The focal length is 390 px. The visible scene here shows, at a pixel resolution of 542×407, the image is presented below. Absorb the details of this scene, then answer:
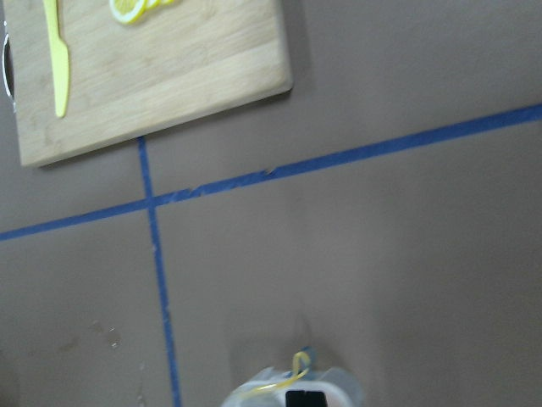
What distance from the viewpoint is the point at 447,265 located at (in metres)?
0.277

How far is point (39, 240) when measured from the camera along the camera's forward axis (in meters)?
0.461

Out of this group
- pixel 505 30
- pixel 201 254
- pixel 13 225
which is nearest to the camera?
pixel 505 30

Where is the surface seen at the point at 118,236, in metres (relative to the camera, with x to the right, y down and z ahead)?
(-0.160, 0.036, 0.408)

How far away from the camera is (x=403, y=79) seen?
0.286 m

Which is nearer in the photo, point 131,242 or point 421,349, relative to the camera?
point 421,349

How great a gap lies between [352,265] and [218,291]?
0.127m

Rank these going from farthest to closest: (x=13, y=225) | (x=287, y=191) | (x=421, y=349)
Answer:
(x=13, y=225) → (x=287, y=191) → (x=421, y=349)

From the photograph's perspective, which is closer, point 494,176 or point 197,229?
point 494,176

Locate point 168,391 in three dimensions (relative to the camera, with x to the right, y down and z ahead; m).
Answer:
(-0.101, 0.186, 0.385)

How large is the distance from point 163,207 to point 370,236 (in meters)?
0.201

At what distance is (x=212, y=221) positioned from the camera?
1.178 ft

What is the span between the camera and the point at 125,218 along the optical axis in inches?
15.86

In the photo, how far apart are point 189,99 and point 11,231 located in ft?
1.028

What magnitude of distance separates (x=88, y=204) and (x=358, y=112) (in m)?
0.302

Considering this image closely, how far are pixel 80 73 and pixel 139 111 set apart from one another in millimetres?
89

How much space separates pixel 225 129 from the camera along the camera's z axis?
0.350m

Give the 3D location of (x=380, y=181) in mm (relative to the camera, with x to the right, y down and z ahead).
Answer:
(82, -16, 295)

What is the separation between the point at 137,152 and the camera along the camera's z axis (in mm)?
394

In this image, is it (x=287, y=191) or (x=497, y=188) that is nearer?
(x=497, y=188)

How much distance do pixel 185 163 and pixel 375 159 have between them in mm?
176

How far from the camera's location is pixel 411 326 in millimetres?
288

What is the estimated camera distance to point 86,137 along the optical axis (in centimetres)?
39.7
